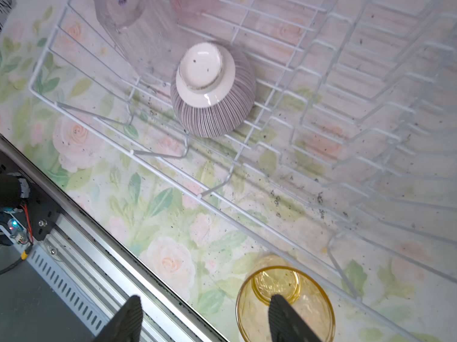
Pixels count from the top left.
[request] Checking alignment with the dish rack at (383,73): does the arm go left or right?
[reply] The dish rack at (383,73)? right.
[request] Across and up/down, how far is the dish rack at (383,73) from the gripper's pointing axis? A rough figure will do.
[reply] Go 9 inches right and 4 inches up.
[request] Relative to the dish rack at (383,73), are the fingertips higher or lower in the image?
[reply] The fingertips are lower in the image.
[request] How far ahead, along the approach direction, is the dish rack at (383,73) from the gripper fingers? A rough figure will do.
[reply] The dish rack at (383,73) is 9 inches ahead.
